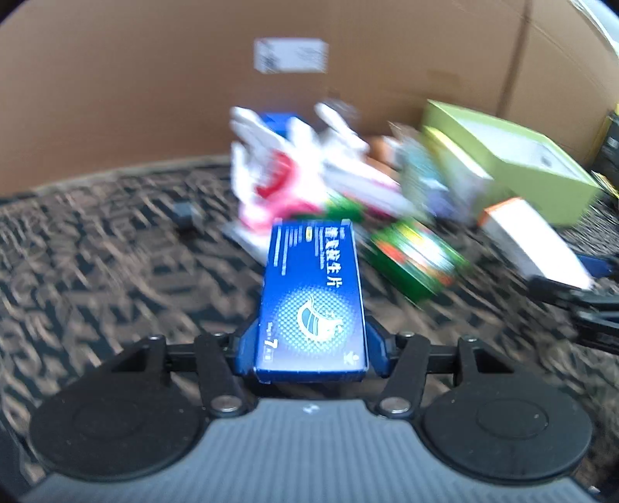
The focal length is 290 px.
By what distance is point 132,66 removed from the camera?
0.736 feet

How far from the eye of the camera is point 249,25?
0.235 m

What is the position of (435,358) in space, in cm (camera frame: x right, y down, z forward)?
(4.4, 3.8, 9.2)

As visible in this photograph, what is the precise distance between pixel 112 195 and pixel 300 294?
0.276m

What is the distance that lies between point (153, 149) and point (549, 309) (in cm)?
48.0

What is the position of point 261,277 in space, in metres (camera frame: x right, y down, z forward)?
(-0.038, 0.018, 0.216)

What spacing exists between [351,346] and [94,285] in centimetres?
20.6

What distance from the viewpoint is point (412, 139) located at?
12.57 inches

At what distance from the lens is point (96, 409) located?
4.6 cm

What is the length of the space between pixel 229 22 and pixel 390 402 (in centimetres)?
34.4

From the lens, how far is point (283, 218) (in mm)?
229

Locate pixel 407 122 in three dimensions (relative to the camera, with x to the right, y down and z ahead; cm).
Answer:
(13.8, -18.9, 37.2)

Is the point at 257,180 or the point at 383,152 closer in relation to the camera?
the point at 257,180

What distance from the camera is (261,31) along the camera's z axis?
0.244m

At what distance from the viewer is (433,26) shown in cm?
26.9

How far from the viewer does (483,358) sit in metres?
0.080

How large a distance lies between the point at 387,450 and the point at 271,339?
8.8 centimetres

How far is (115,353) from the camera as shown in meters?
0.153

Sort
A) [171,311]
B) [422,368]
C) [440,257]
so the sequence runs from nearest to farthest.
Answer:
[422,368]
[171,311]
[440,257]

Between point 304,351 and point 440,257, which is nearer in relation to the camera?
point 304,351

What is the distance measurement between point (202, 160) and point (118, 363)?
1.032 feet

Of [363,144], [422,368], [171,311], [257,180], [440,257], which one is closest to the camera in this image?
[422,368]

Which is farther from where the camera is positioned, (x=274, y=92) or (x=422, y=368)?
(x=274, y=92)
